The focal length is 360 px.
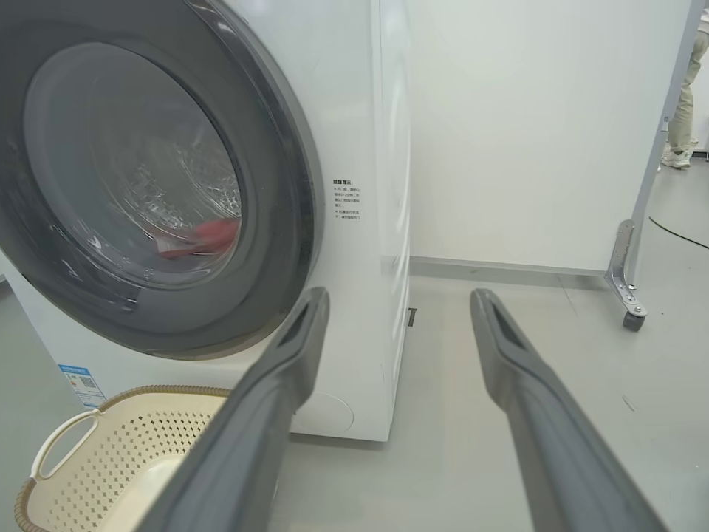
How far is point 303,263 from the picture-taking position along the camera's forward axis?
1.289 ft

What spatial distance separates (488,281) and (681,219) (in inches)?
41.22

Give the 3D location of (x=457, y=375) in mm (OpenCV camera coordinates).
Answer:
(210, 224, 717)

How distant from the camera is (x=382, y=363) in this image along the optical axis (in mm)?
490

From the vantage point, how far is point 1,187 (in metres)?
0.47

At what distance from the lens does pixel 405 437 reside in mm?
595

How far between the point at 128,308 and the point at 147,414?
0.18 metres

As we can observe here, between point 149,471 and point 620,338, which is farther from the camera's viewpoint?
point 620,338

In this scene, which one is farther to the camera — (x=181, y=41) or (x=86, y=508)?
(x=86, y=508)

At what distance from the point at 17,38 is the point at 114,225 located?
23.1cm

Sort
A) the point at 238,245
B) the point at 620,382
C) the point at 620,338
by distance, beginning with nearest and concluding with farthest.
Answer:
the point at 238,245 < the point at 620,382 < the point at 620,338

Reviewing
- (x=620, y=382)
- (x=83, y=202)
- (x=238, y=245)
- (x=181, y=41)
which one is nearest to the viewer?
(x=181, y=41)

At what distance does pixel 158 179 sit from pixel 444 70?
24.85 inches

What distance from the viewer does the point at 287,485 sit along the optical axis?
1.752ft

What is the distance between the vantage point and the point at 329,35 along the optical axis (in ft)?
1.11

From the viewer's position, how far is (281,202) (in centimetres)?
37.6

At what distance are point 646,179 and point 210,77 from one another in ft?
2.97

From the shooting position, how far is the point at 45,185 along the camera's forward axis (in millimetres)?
490

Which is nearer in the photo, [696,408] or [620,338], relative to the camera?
[696,408]

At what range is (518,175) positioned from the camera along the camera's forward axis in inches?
33.92

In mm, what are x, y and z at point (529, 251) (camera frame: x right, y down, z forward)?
(466, -40, 942)

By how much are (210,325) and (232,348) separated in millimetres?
39

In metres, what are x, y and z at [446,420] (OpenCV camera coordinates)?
(0.163, 0.276, 0.618)
